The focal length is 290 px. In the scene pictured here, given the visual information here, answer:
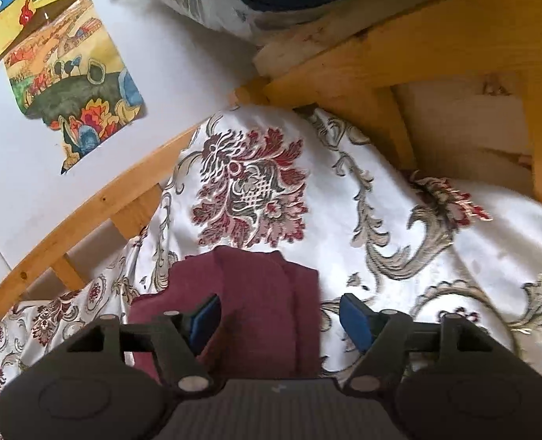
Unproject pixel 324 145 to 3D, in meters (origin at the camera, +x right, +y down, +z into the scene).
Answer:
(0.061, -0.087, 0.329)

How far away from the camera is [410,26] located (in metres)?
0.153

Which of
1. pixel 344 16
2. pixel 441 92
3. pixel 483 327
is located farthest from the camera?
pixel 344 16

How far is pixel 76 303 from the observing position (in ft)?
1.514

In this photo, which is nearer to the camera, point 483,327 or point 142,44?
point 483,327

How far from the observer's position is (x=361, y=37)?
0.669 feet

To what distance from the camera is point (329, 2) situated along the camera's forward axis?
15.5 cm

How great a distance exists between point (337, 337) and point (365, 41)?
23.3 cm

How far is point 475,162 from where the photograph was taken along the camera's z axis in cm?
20.0

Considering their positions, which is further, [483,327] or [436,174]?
[436,174]

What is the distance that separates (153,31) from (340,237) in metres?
0.580

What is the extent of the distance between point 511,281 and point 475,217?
0.056 meters

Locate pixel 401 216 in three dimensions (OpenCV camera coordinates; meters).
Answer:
(0.095, -0.003, 0.198)

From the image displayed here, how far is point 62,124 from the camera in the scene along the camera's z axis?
491mm

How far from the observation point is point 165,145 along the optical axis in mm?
505

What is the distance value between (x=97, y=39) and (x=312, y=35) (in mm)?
483

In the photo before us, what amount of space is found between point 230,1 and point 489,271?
31.3cm

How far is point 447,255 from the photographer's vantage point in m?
0.144

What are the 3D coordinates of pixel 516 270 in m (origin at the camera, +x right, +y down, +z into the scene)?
(0.136, 0.027, 0.117)

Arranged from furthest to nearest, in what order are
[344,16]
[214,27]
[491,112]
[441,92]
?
[214,27], [344,16], [441,92], [491,112]

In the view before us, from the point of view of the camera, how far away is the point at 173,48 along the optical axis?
1.697 ft

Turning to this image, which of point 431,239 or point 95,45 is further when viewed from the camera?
point 95,45

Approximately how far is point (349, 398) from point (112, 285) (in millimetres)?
509
